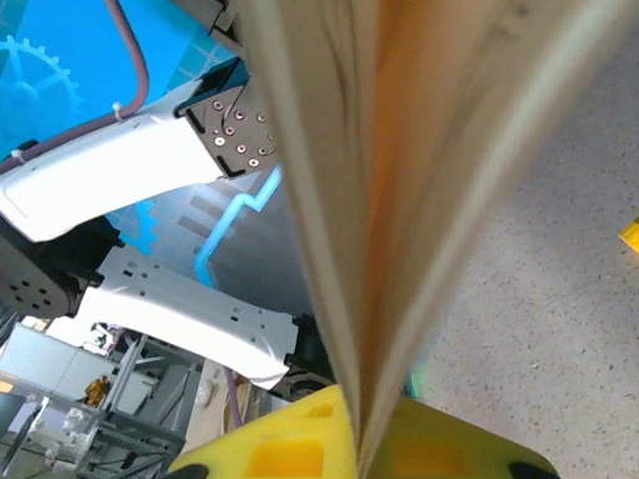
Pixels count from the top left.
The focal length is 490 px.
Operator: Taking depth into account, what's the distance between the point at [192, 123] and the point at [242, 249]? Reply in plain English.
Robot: Estimated: 51.7 centimetres.
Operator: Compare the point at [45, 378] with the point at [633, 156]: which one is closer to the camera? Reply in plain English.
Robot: Going with the point at [633, 156].
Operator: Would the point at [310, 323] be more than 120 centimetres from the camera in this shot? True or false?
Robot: False
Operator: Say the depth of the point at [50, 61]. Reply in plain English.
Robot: 66.3 centimetres from the camera.
